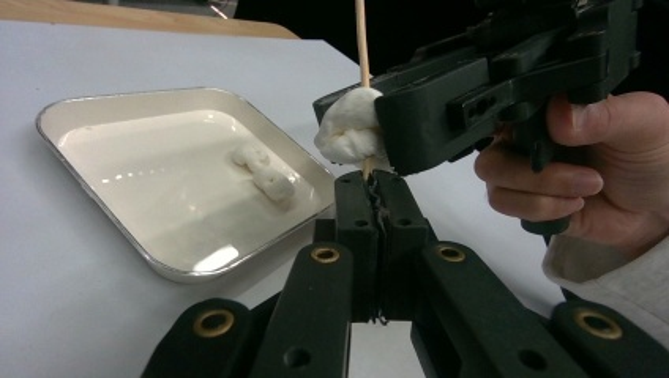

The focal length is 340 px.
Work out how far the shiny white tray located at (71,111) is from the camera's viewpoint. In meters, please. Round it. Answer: 0.21
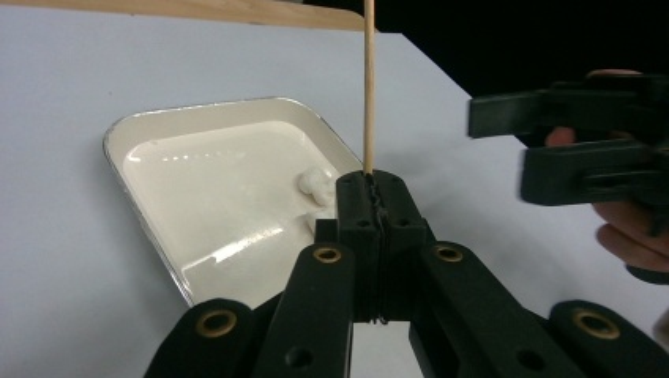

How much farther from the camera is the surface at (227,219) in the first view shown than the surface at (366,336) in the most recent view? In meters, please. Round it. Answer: 0.03
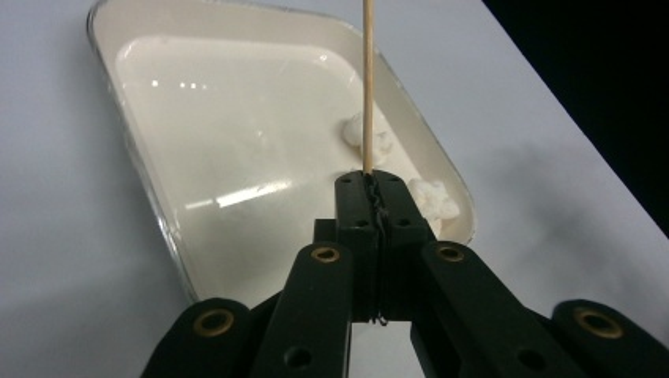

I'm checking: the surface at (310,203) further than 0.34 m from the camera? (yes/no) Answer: No.
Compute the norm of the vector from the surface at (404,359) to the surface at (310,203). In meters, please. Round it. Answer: 0.08
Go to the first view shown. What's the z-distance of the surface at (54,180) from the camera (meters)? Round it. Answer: 0.19
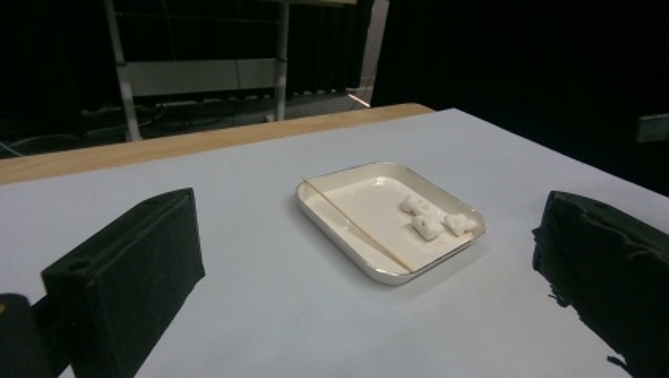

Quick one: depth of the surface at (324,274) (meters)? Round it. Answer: 0.27
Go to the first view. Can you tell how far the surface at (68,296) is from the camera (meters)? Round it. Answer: 0.15
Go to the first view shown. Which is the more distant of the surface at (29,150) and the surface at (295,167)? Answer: surface at (295,167)
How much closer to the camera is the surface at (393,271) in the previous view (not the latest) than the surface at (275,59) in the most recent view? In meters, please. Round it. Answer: 1.71
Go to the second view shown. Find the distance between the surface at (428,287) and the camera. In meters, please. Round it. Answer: 0.07
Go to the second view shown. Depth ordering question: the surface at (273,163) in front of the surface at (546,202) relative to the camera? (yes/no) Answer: No.
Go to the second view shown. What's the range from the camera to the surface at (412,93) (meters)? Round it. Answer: 0.42
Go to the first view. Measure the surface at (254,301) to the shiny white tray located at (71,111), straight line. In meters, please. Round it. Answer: 0.16
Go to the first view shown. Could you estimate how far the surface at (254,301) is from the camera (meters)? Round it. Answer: 0.18
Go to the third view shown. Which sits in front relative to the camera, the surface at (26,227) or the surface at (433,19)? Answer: surface at (26,227)
